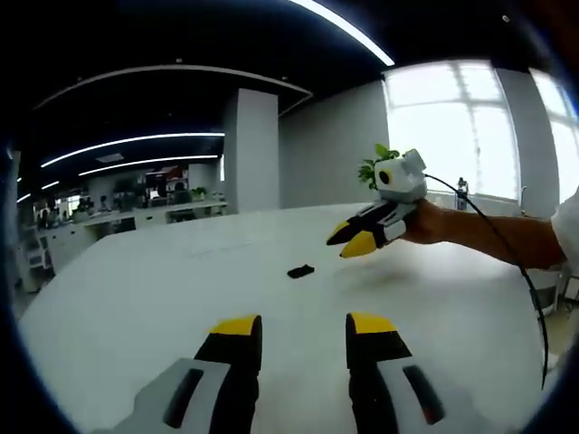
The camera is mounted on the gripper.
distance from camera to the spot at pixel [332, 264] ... 12.4 in
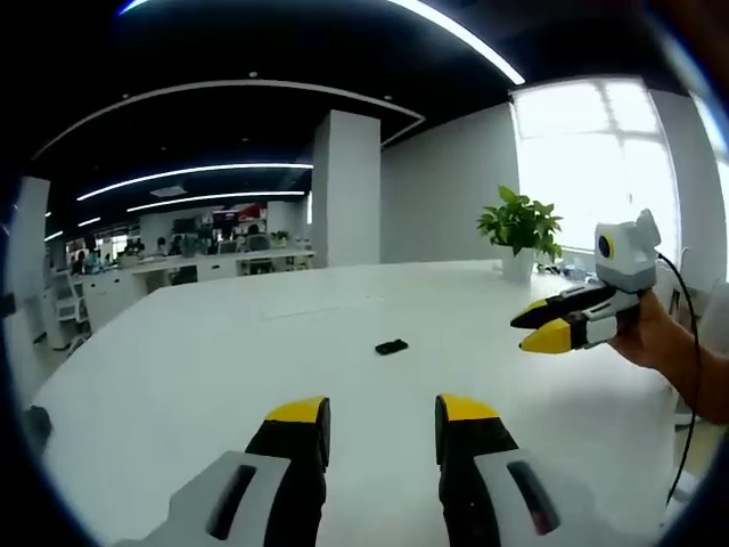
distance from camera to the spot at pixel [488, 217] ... 35.8 in
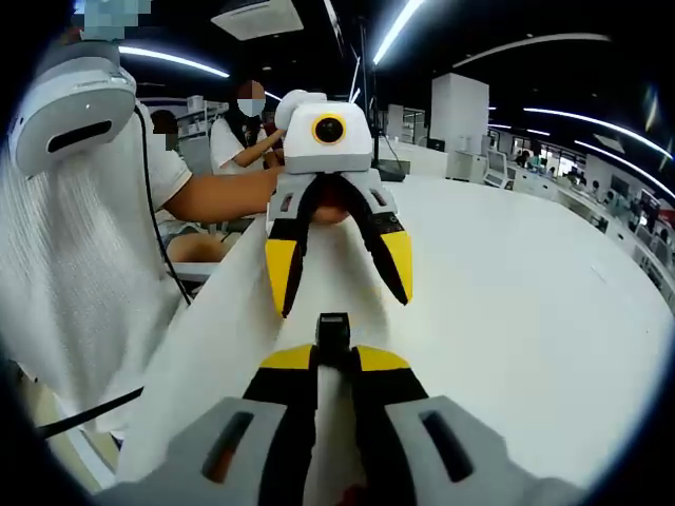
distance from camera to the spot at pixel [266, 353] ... 4.9 in
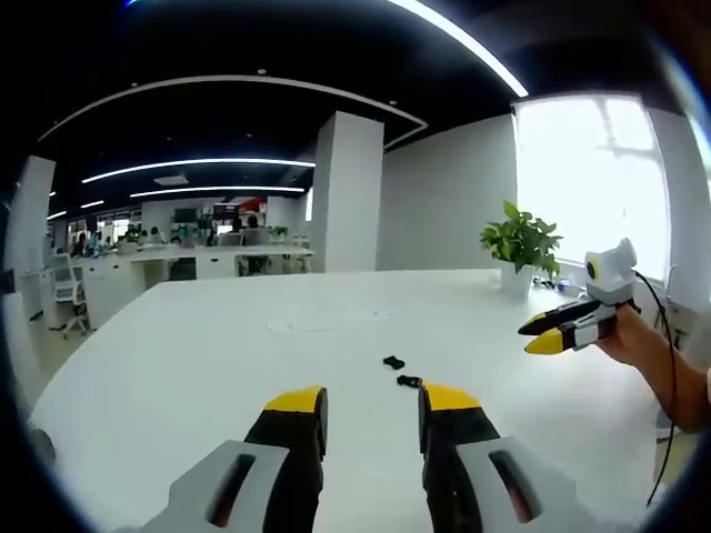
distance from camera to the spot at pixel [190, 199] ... 155.0 in
